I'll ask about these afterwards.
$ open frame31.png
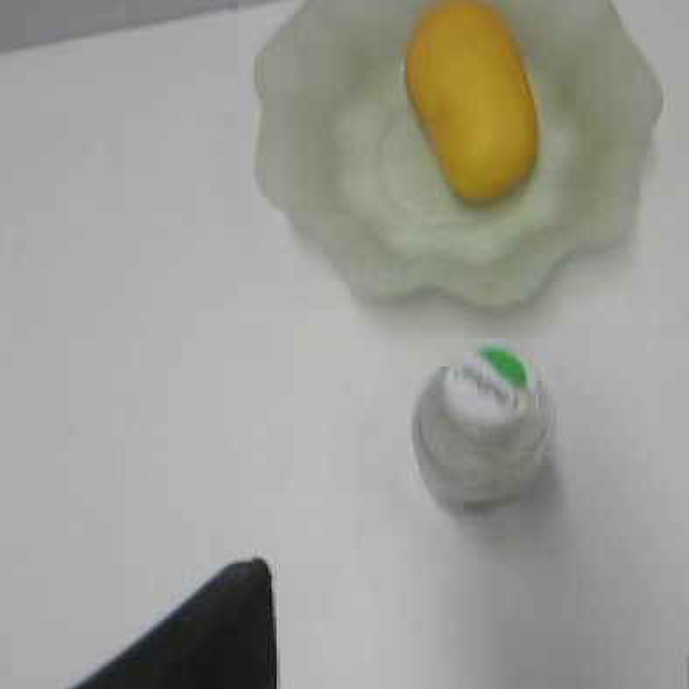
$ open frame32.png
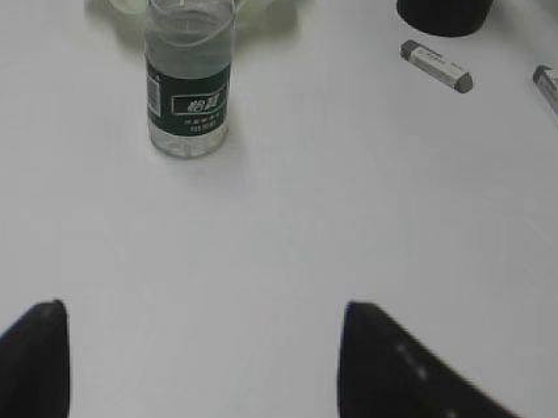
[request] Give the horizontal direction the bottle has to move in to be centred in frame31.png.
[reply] left
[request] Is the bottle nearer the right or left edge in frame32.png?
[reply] left
